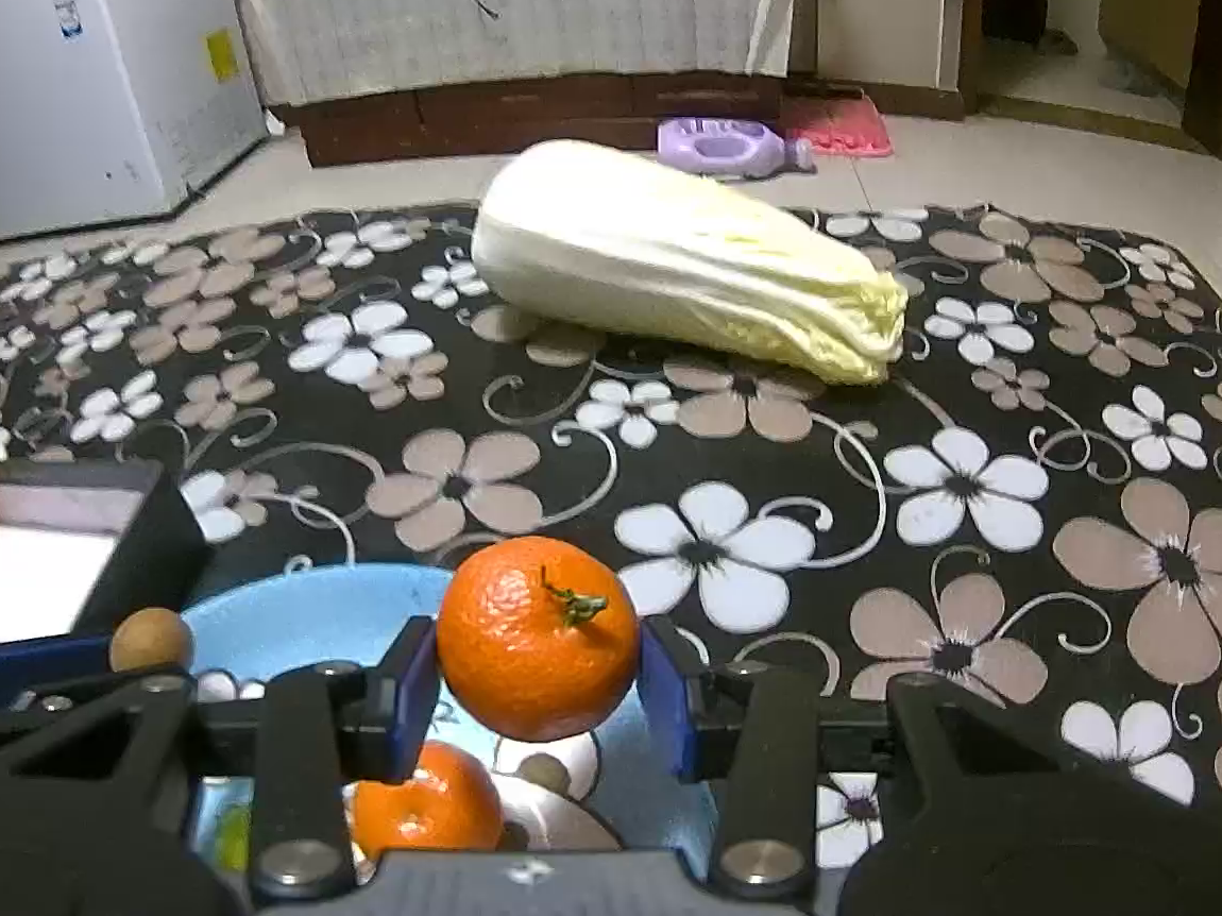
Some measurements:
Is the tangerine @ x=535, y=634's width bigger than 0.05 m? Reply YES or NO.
NO
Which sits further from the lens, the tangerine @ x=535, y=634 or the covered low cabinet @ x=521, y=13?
The more distant is the covered low cabinet.
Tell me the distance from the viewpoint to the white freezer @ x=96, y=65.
I'd say 1.52 m.
